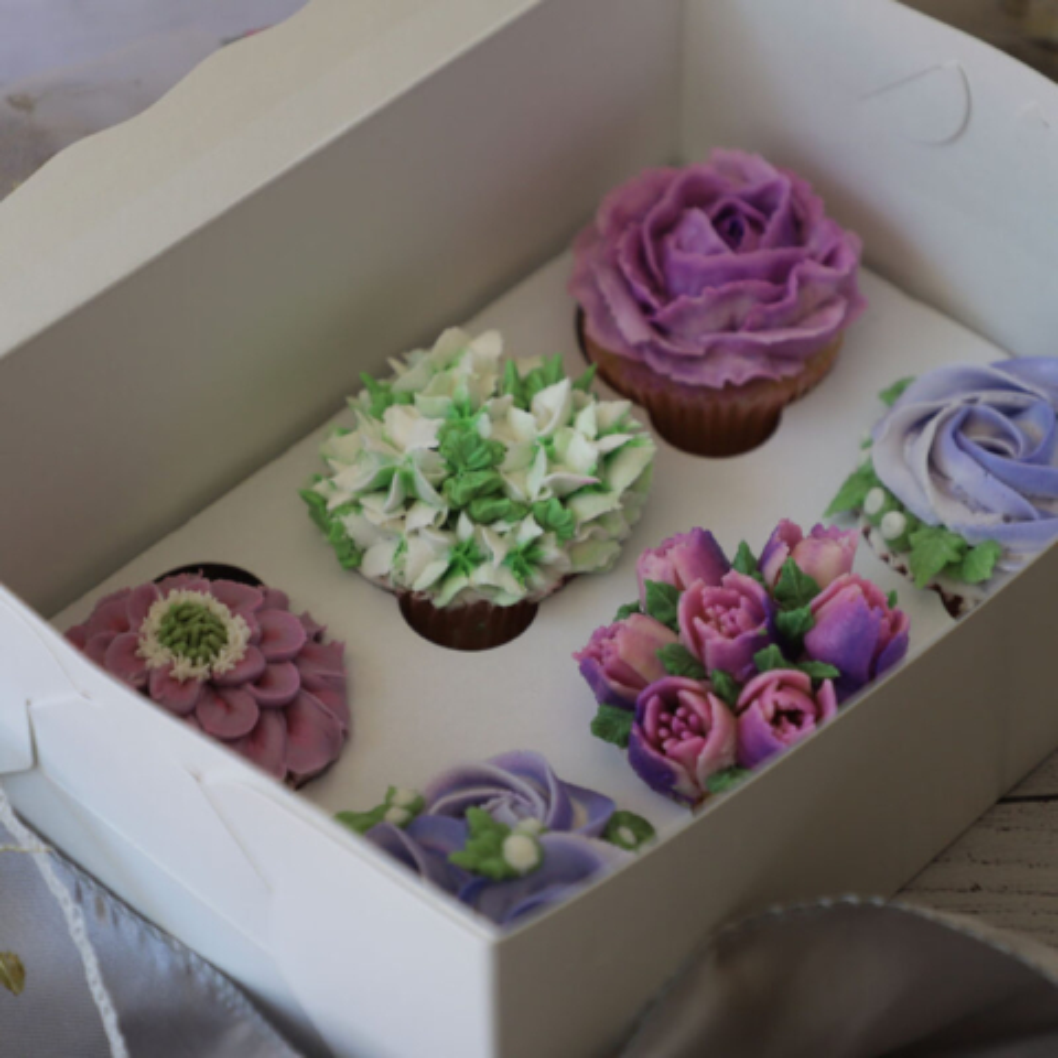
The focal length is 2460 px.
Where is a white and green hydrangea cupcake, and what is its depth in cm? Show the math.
Pixel: (479, 488)
Edges: (320, 523), (651, 444)
Span in pixels = sqrt((651 - 320)**2 + (523 - 444)**2) = 340 px
Physical span ~ 7.5 cm
Depth = focal length * physical span / span in pixels = 2460 * 7.5 / 340 = 54.3 cm
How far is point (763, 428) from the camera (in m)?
0.582
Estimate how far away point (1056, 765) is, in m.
0.541
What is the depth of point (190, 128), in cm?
55.0
